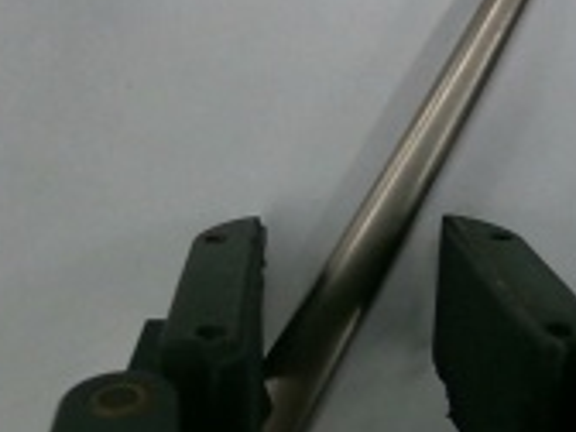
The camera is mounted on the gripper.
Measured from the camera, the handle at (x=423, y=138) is 109 millimeters away.
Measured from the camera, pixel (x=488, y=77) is 108 millimeters away.
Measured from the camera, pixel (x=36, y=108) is 110 millimeters away.
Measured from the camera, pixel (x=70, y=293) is 113 millimeters away.
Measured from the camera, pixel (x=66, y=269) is 113 millimeters away.
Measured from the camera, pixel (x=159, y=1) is 108 millimeters away.
